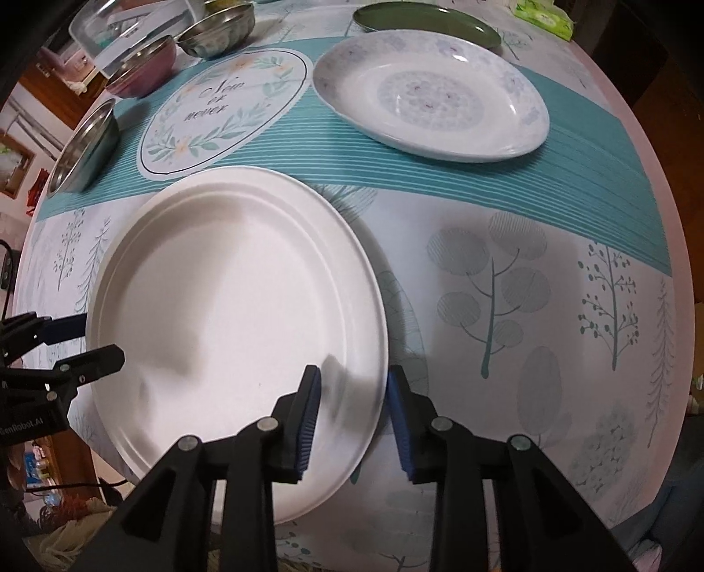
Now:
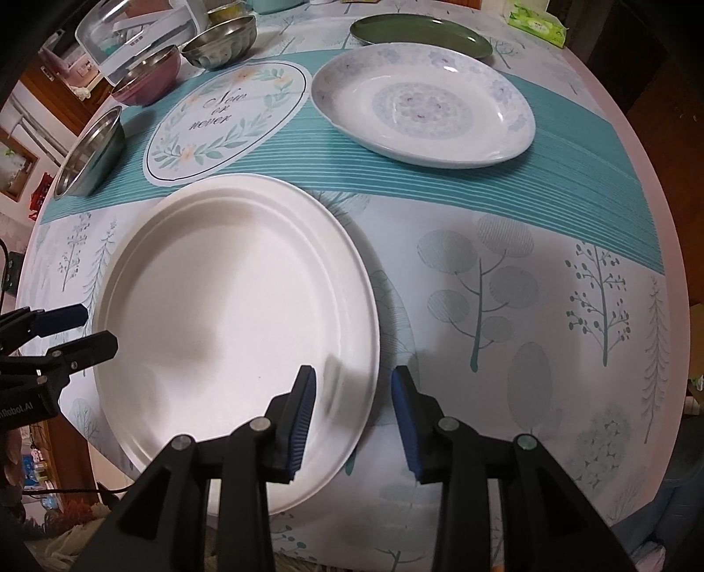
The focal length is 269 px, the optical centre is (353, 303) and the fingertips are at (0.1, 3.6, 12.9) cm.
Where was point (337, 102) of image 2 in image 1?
[340, 90]
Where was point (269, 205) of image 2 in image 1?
[268, 200]
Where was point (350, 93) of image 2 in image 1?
[354, 81]
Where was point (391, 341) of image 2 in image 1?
[400, 346]
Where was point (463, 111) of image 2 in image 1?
[473, 102]
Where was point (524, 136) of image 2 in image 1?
[537, 130]
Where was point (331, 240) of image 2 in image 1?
[334, 237]
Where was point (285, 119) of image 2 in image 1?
[285, 108]
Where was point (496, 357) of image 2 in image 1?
[507, 362]
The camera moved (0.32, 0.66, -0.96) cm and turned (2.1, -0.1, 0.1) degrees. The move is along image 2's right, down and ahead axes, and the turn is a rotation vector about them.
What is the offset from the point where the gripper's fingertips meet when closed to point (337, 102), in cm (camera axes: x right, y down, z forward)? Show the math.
In image 1: (340, 90)
Lens distortion: too large to triangulate
Depth ≈ 17.0 cm
Right of the camera ≈ -1.2 cm
Down from the camera ≈ -15.9 cm
From the fingertips = (right, down, depth) − fingertips = (-1.2, -15.9, 17.0) − (0.1, 3.6, 12.9) = (-1.3, -19.5, 4.1) cm
Would the fingertips close on that exact spot? no
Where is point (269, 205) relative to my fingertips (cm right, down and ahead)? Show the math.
In image 1: (268, 200)
Lens distortion: small
Without the rotation = (268, 200) rotated by (-2.1, 0.1, -0.1) degrees = (269, 211)
Shift in y = 211 − 205 = 6 px, too small to triangulate
Depth ≈ 15.1 cm
Right of the camera ≈ -5.1 cm
Down from the camera ≈ -5.9 cm
From the fingertips = (right, down, depth) − fingertips = (-5.1, -5.9, 15.1) − (0.1, 3.6, 12.9) = (-5.2, -9.5, 2.2) cm
Would the fingertips close on that exact spot? no
